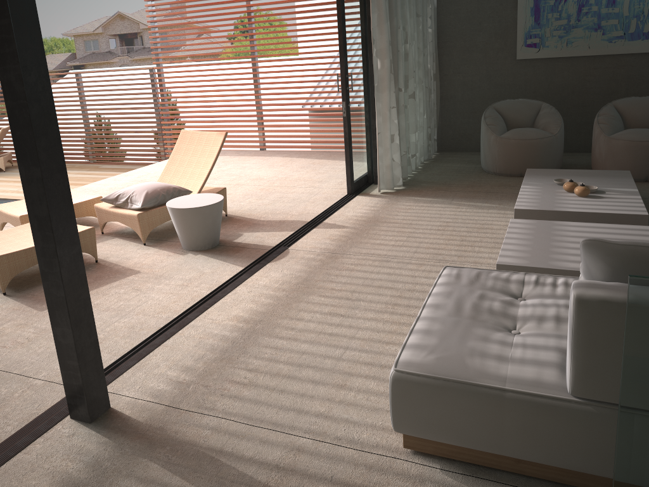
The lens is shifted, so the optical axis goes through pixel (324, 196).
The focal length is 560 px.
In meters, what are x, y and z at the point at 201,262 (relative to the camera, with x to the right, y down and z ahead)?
(-0.95, 0.52, 4.35)

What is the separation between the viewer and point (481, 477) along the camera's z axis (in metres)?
2.01

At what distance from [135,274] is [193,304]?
2.65 ft

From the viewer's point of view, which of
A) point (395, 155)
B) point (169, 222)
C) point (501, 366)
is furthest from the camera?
point (395, 155)

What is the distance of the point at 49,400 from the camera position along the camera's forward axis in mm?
2684

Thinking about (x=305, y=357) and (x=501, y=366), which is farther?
(x=305, y=357)

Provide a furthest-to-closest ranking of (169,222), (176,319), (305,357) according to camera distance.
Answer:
(169,222), (176,319), (305,357)

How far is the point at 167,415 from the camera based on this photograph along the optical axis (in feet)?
8.13

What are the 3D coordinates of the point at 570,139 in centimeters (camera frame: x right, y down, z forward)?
(322, -75, 733)

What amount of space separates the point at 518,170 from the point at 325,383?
436cm

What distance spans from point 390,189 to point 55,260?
417cm

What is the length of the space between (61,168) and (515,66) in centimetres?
643

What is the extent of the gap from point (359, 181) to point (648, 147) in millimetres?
2939

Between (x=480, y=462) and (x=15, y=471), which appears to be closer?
(x=480, y=462)

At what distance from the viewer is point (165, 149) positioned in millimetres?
10144

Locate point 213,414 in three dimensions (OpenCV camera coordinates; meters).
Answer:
(-0.49, 0.96, 2.46)

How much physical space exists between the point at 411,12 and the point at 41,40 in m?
5.05

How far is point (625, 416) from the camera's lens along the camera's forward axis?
134 cm

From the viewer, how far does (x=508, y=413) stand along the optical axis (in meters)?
1.89

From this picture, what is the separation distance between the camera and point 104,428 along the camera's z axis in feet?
7.93

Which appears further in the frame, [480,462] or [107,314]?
[107,314]

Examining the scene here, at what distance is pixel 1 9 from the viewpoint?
2.03 meters

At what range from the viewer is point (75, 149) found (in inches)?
430
